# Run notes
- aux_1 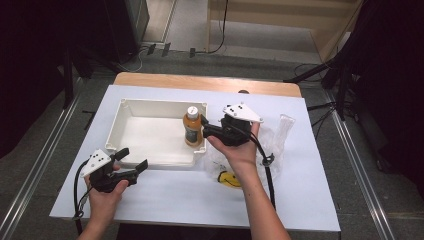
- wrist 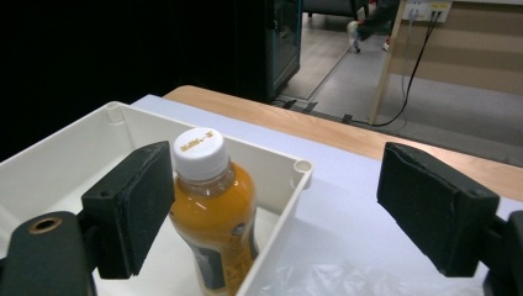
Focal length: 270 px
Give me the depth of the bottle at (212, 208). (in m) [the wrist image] 0.16
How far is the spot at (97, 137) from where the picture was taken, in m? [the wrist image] 0.36
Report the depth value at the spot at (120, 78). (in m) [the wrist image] 1.25
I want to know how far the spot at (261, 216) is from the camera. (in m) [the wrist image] 0.31
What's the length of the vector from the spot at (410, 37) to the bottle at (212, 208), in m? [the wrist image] 1.41
